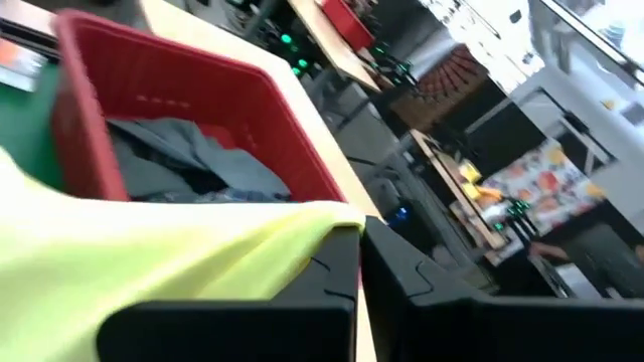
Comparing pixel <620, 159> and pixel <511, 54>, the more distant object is pixel <511, 54>.
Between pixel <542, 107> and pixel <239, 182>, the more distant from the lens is pixel <542, 107>.
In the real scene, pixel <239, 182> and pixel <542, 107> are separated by 3.81 m, point to point.
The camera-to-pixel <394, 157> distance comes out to 3.59 m.
